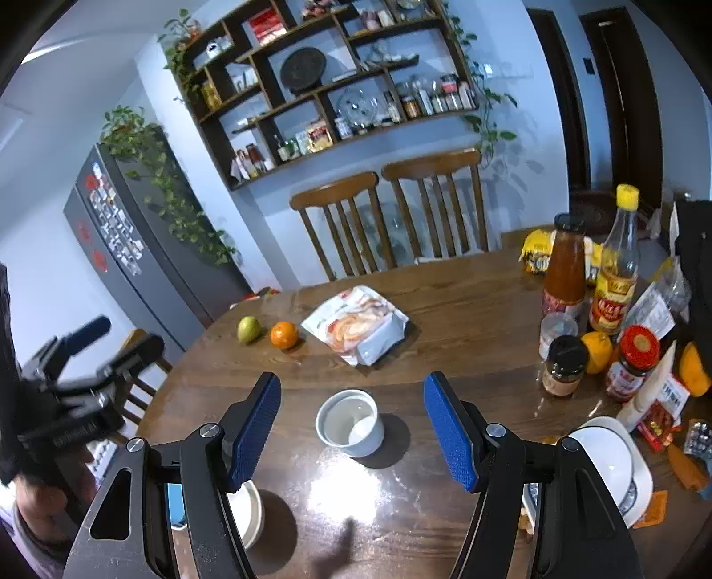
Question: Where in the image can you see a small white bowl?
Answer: (350, 422)

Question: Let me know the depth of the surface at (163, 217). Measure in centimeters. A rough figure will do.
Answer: I'd say 115 centimeters.

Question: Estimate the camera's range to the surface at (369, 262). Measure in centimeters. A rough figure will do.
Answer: About 135 centimeters from the camera.

